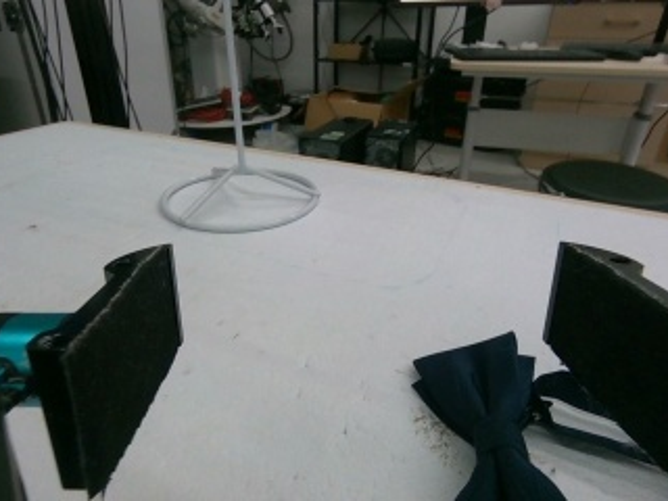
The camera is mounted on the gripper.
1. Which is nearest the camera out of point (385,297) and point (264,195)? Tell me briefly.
Point (385,297) is closer.
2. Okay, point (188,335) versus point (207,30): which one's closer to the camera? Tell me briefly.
Point (188,335).
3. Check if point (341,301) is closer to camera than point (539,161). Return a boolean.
True
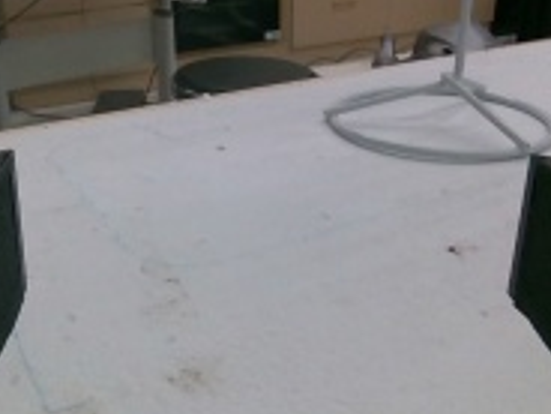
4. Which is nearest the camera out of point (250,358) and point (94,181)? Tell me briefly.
Point (250,358) is closer.
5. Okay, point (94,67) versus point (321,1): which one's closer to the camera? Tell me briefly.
Point (94,67).
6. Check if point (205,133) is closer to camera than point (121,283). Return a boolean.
False
